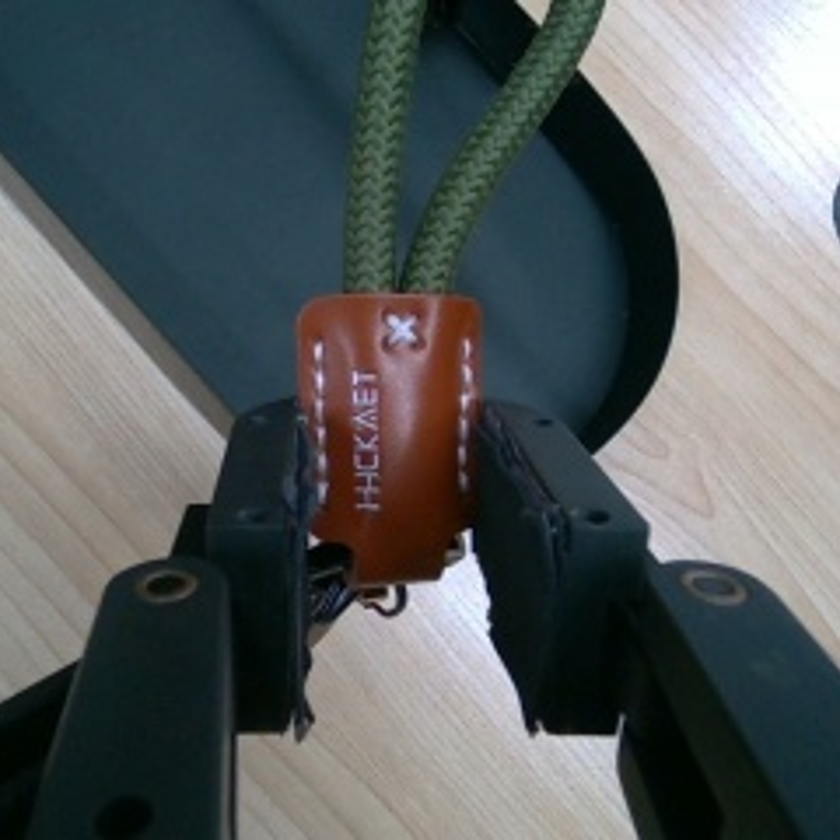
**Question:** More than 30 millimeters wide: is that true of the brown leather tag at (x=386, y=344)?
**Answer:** No.

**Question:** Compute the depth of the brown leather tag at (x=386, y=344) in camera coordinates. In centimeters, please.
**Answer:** About 9.3 centimeters.

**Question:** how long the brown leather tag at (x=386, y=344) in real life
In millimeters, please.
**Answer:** About 36 millimeters.

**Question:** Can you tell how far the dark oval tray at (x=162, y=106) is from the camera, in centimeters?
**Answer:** About 25.7 centimeters.

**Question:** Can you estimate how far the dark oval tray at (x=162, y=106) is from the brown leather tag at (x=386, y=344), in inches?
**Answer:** About 7.9 inches.

